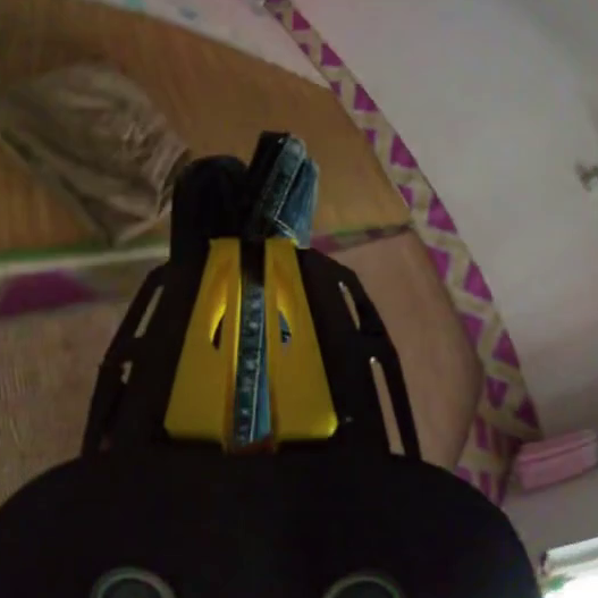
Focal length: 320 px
The distance between the lens and pixel <320, 58> is 1.91 meters.
As the crow flies, pixel <191, 90> to pixel <320, 58> is 1.56 meters.
In the real scene, pixel <346, 234> and pixel <411, 36> are separated by 1.52 meters, point to point.
Seen from the camera, pixel <411, 36> lies at a depth of 1.54 meters.
